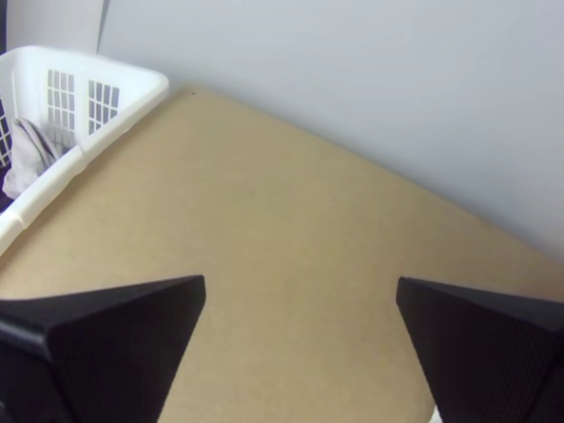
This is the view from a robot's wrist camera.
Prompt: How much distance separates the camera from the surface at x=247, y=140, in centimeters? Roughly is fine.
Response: 46 centimeters

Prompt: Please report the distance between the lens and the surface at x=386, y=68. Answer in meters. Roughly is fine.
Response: 0.59 meters

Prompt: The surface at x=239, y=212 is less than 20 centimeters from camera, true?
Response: nope

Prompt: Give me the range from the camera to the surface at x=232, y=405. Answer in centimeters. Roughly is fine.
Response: 21 centimeters

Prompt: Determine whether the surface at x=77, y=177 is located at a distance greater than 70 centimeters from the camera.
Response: nope

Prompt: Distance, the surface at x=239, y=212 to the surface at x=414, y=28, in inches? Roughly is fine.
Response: 19 inches

